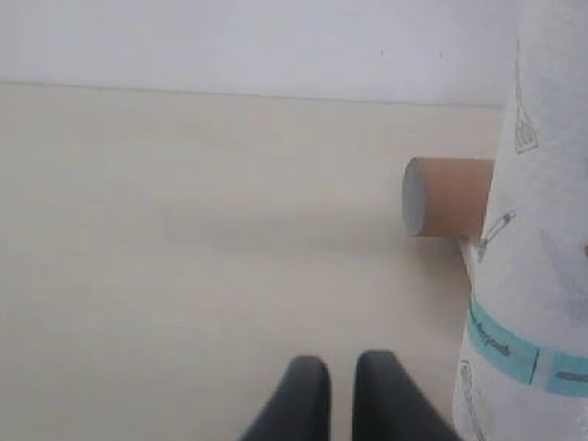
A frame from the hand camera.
Q: Find the distance between pixel <407, 367> and the camera. Use cm.
A: 38.2
Q: Could you figure out which of pixel <315, 101> and pixel <74, 216> is farther away?
A: pixel <315, 101>
Q: Can you tell me whether pixel <250, 298> or pixel <297, 209> is closer to the camera?
A: pixel <250, 298>
Q: How far are pixel <570, 201> and pixel <74, 216> from each other (cm)?
A: 34.0
